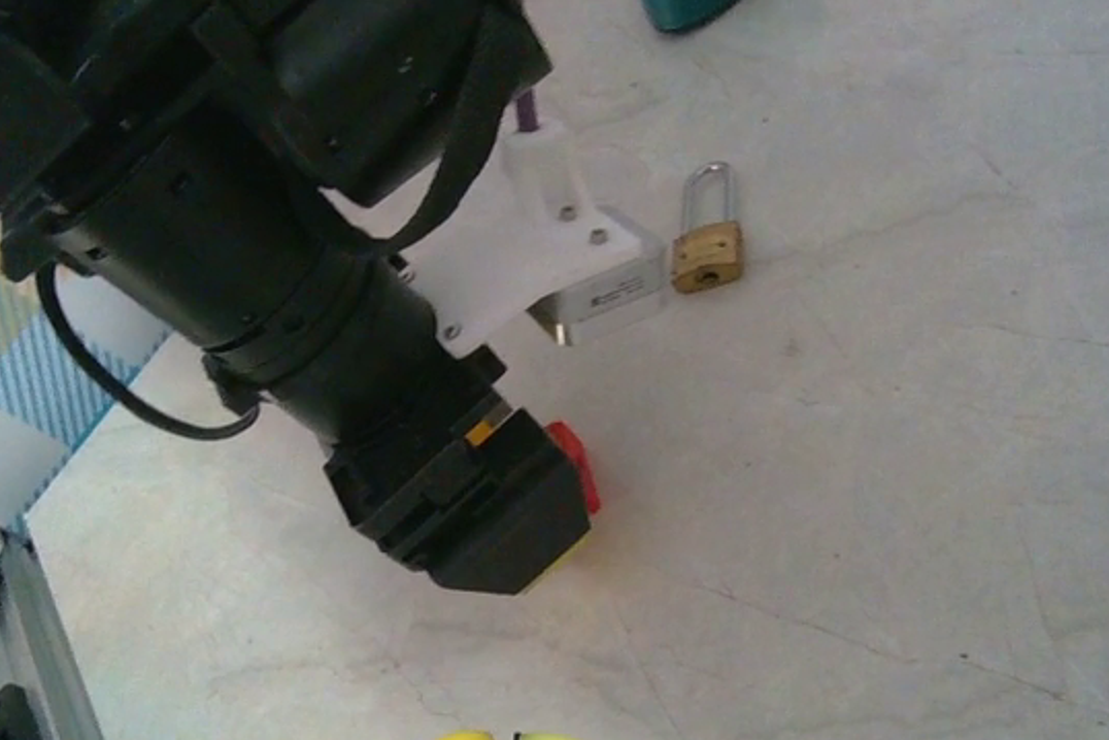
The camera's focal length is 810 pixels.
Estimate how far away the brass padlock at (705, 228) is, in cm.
36.8
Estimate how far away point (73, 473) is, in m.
0.63
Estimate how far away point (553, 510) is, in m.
0.27
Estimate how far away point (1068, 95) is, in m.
0.30
